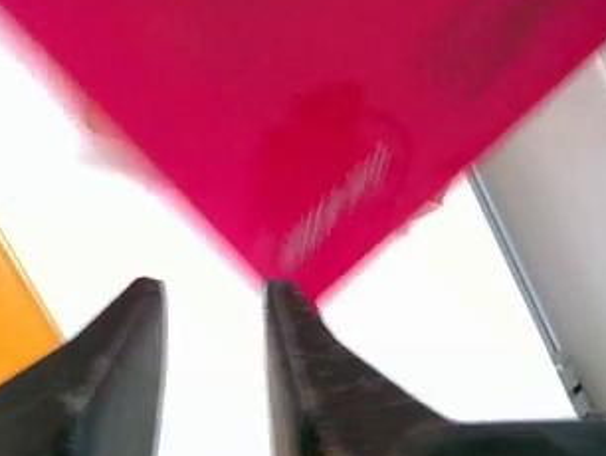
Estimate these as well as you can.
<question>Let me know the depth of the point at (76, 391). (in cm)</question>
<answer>8.8 centimetres</answer>
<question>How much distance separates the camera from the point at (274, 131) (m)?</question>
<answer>0.286 metres</answer>
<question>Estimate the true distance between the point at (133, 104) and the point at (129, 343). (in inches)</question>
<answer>7.4 inches</answer>
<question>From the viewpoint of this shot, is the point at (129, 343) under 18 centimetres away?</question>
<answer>Yes</answer>
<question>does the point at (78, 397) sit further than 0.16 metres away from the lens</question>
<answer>No</answer>
